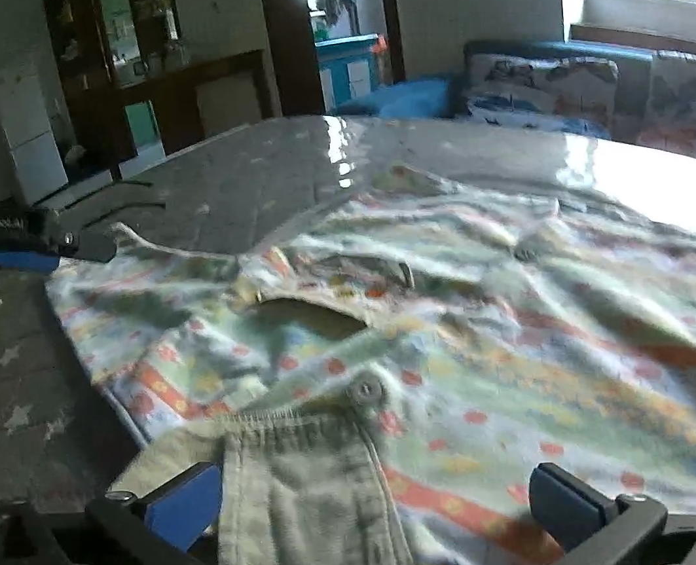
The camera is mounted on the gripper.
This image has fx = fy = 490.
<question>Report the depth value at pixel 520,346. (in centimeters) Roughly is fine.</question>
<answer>23</answer>
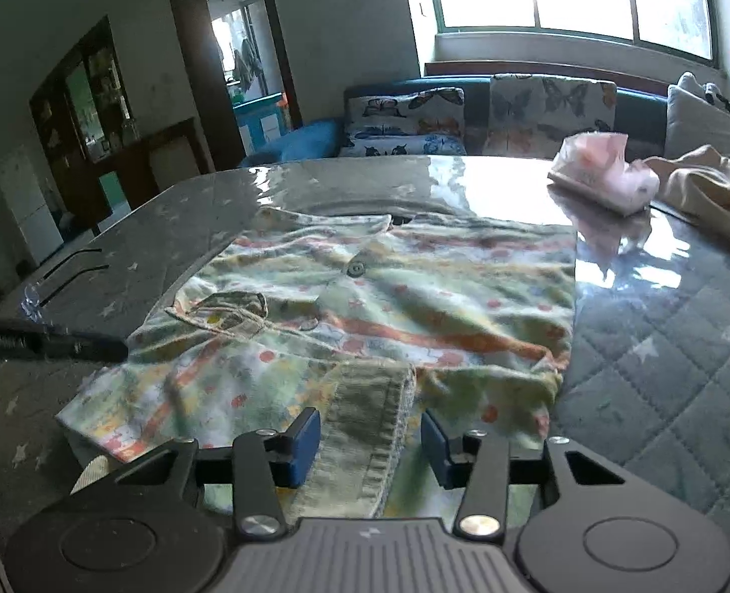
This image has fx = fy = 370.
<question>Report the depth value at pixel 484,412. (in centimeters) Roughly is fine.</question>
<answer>16</answer>
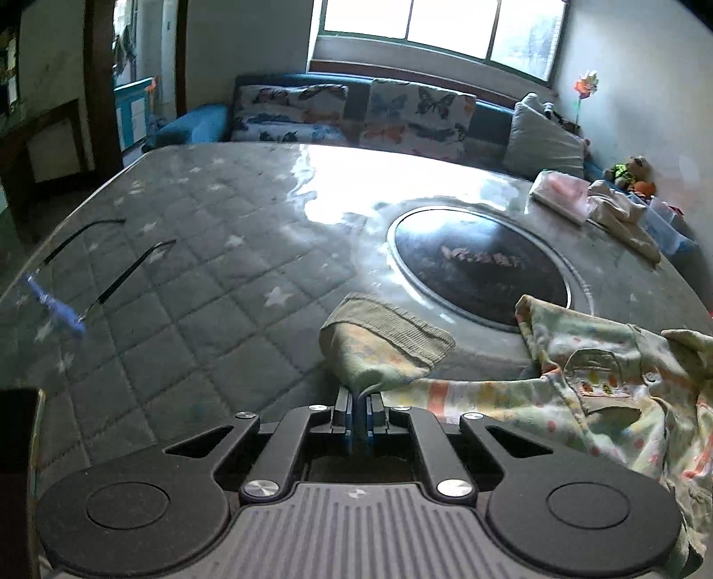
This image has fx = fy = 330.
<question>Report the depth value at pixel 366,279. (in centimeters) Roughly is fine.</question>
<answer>31</answer>
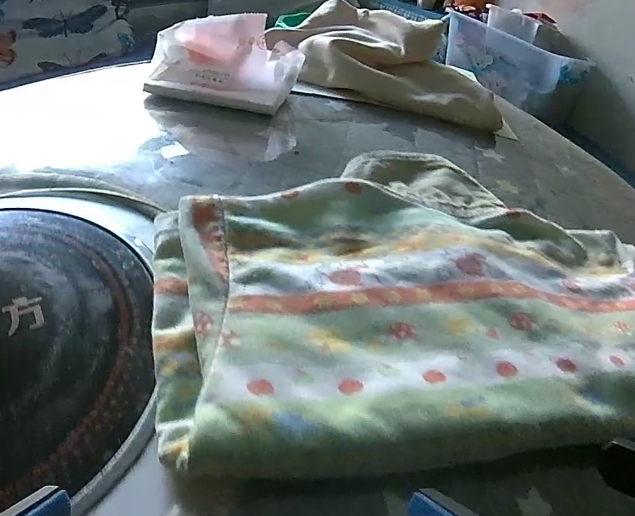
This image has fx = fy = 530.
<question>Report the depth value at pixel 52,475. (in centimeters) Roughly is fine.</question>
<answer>17</answer>
